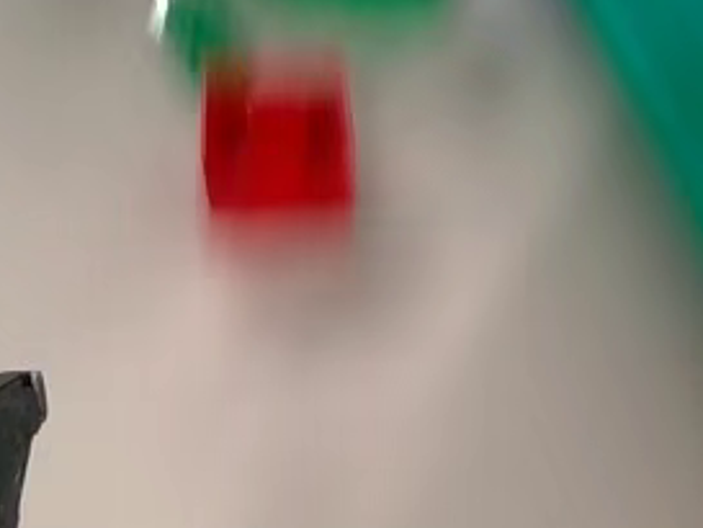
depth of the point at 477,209 23.6 cm
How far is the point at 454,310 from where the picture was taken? 22.3 cm
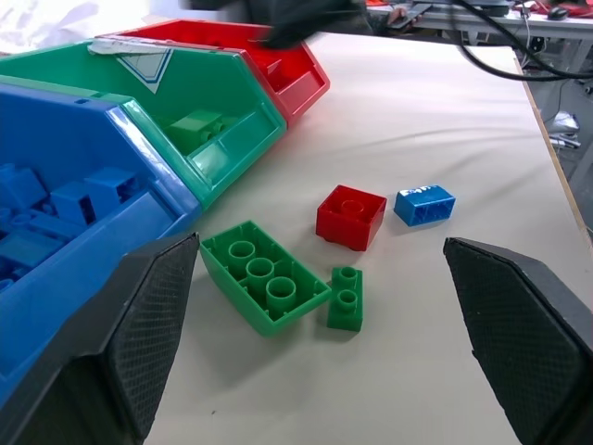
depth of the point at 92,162 18.7 cm
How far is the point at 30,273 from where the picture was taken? 12.8 cm
